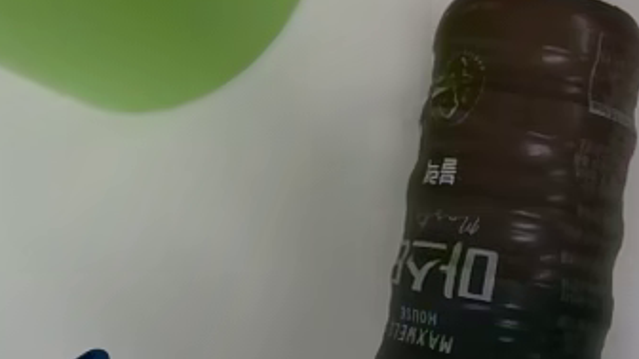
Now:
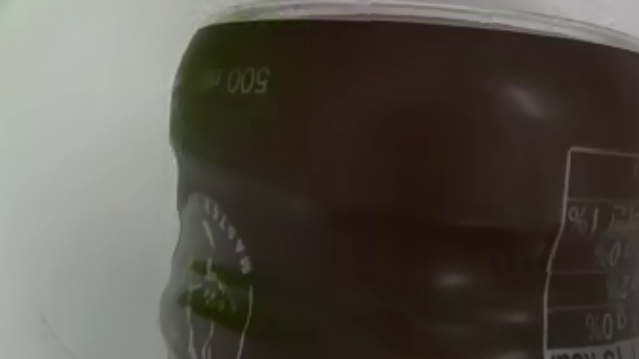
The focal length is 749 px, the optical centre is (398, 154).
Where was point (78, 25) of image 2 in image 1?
[326, 45]
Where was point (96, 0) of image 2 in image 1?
[336, 33]
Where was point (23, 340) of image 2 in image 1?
[289, 203]
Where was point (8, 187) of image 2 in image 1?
[284, 125]
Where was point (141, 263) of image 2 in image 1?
[358, 158]
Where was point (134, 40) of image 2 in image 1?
[356, 51]
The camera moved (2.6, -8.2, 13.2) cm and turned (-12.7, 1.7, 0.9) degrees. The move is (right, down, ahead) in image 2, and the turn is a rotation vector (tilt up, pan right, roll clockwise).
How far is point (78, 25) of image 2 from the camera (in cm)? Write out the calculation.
Same point in image 1: (326, 45)
Lens distortion: small
Corrected for the turn = (326, 45) rotated by (12.7, -1.7, -0.9) degrees = (295, -132)
Parallax in x = 295 - 78 = 217 px
Pixels from centre = 295 - 398 = -103 px
Depth = (focal length · move right - pixels from centre · move ahead) / parallax = (749 · 2.6 - (-103) · 13.2) / 217 = (1947.4 - (-1359.6)) / 217 = 3307 / 217 = 15.2 cm
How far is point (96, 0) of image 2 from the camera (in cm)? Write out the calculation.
Same point in image 1: (336, 33)
Lens distortion: small
Corrected for the turn = (336, 33) rotated by (12.7, -1.7, -0.9) degrees = (305, -146)
Parallax in x = 305 - 96 = 209 px
Pixels from centre = 305 - 398 = -93 px
Depth = (focal length · move right - pixels from centre · move ahead) / parallax = (749 · 2.6 - (-93) · 13.2) / 209 = (1947.4 - (-1227.6)) / 209 = 3175 / 209 = 15.2 cm
